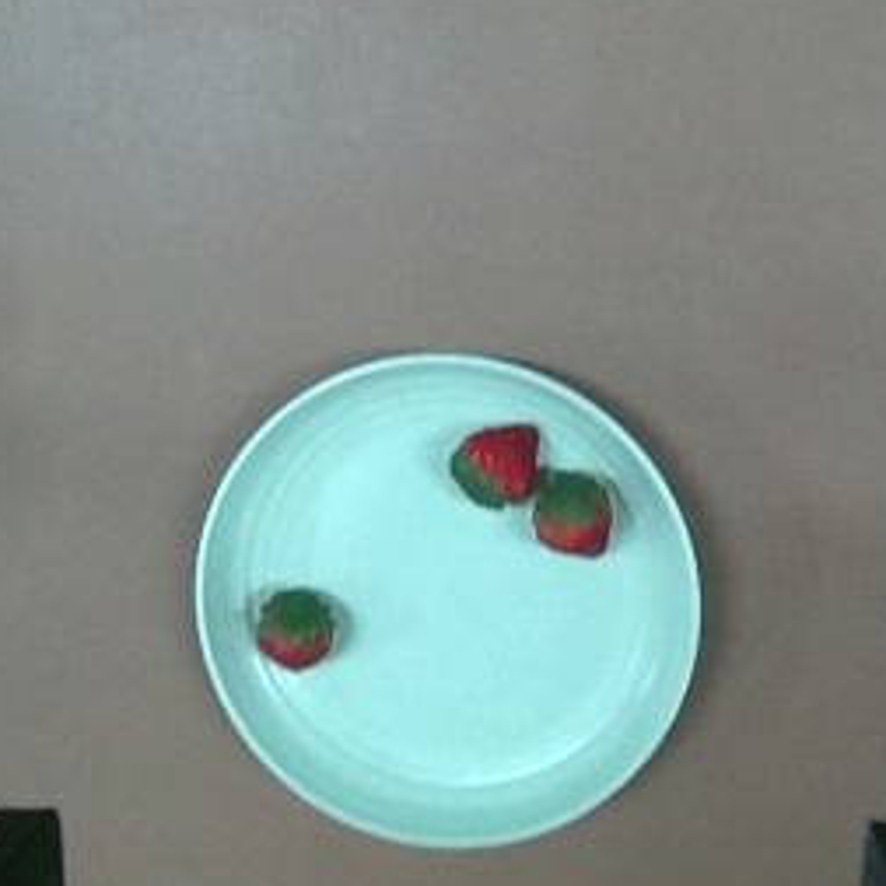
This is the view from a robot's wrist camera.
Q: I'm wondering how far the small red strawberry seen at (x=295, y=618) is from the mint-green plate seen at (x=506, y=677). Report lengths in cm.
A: Roughly 8.8 cm in a straight line.
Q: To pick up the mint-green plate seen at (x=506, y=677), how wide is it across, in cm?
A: 19.8 cm, roughly.
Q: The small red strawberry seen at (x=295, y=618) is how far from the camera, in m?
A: The small red strawberry seen at (x=295, y=618) sits about 0.538 m away.
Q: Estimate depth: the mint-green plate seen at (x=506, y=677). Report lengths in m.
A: Approximately 0.553 m.
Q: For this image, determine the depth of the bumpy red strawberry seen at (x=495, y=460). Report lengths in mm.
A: The camera is 519 mm from the bumpy red strawberry seen at (x=495, y=460).
